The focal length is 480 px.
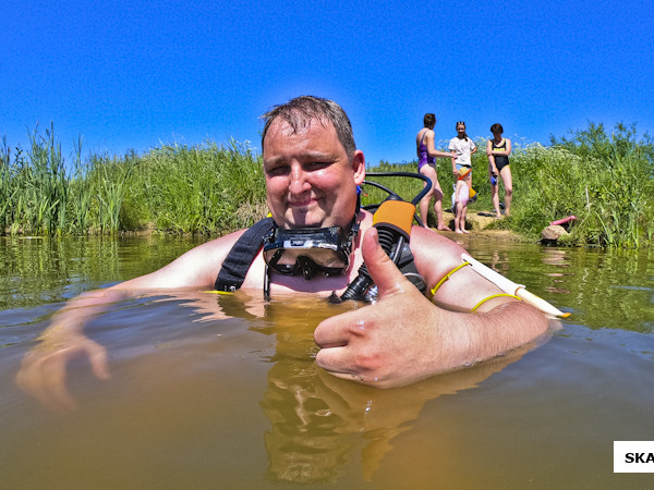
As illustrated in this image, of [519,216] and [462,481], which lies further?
[519,216]

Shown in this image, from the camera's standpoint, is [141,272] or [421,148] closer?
[141,272]

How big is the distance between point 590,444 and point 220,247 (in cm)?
236

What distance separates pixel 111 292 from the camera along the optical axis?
2.80 m

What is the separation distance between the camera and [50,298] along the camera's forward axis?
2908 mm

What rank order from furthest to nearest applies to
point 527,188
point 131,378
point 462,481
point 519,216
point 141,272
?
point 527,188
point 519,216
point 141,272
point 131,378
point 462,481

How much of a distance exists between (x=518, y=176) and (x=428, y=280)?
12.5m

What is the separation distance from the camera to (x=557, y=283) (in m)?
3.67

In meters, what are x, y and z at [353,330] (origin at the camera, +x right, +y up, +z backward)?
(0.07, -0.24, -1.34)

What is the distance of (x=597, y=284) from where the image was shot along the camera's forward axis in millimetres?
3615

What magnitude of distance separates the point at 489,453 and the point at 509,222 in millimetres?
9453

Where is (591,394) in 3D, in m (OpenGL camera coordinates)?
(0.76, -0.43, -1.38)

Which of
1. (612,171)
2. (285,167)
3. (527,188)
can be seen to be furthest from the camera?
(527,188)

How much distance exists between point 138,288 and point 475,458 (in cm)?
237

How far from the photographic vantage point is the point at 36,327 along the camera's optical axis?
2.17 metres

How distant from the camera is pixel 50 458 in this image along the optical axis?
105 centimetres

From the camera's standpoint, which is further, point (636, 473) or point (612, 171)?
point (612, 171)

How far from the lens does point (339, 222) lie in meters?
2.64

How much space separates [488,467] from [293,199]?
5.72 feet

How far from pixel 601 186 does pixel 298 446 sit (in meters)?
8.54

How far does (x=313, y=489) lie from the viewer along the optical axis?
0.91m

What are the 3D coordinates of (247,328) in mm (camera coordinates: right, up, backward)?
(-338, -357, -2073)

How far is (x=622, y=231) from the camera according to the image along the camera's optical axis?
760 cm
